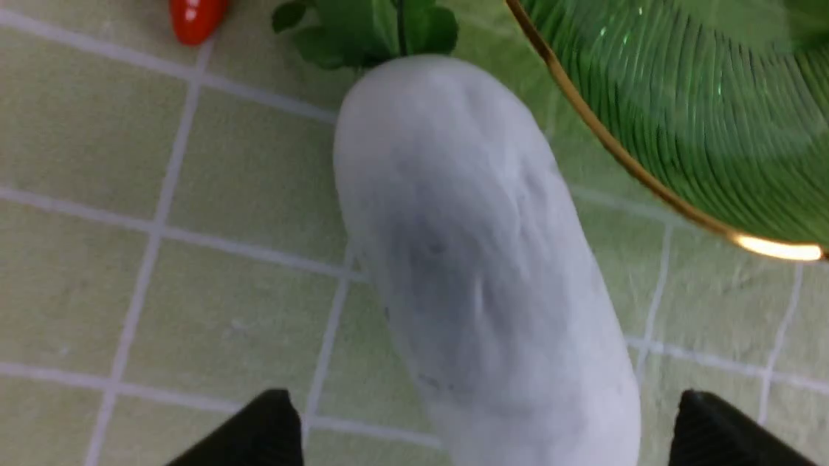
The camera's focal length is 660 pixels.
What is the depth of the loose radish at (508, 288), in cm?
15.4
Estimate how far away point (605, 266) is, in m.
0.20
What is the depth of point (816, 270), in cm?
22.7
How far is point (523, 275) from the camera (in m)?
0.14
